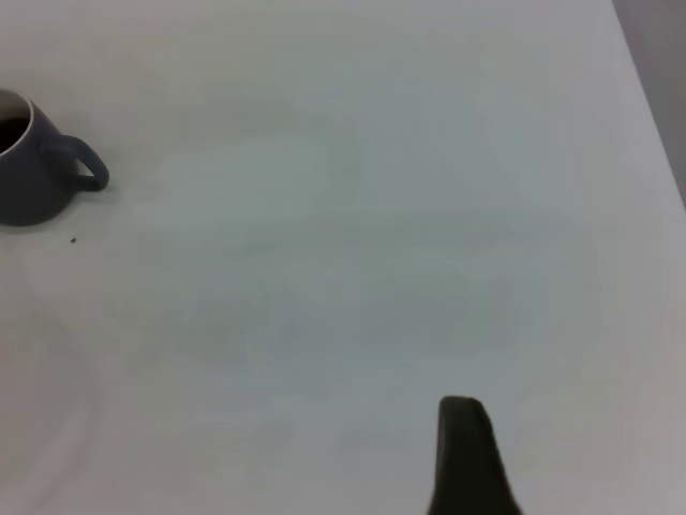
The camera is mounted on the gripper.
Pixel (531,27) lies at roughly 67cm from the camera.
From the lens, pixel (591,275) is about 53cm away.
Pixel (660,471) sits 45cm from the camera.
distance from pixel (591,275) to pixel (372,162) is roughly 21cm
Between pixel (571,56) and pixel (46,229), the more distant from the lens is pixel (571,56).
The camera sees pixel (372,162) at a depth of 59cm.
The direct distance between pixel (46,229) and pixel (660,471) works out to 51cm.
